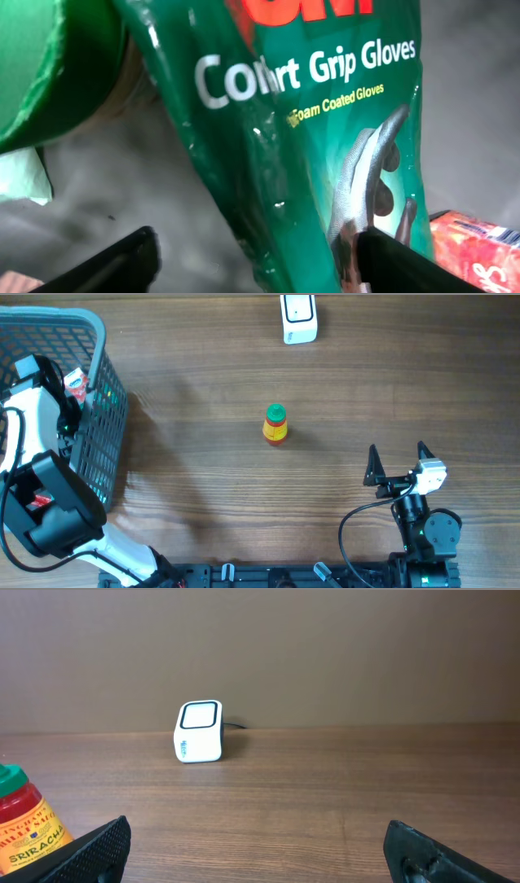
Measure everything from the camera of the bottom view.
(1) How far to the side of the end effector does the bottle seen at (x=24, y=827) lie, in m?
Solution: left: 0.196 meters
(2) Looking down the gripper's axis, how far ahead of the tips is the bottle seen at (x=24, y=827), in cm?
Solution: 9.5 centimeters
